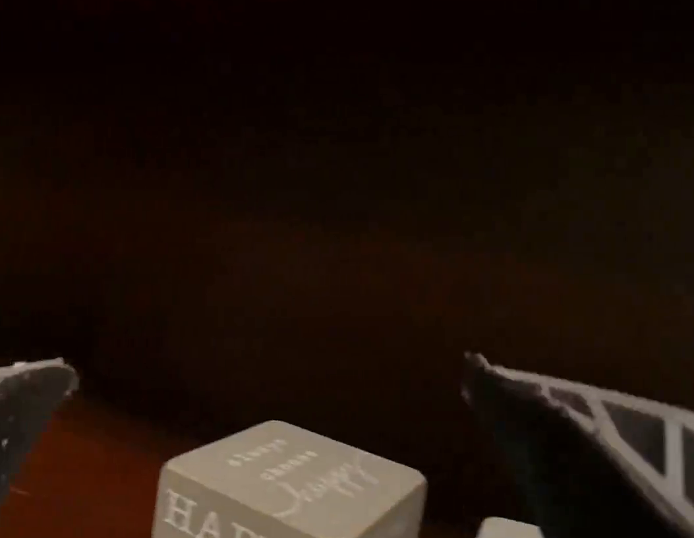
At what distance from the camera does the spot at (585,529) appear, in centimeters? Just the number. 8.6
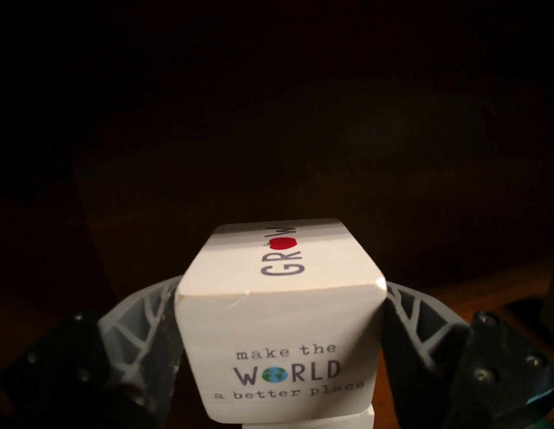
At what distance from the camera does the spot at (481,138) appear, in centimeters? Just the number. 30.6
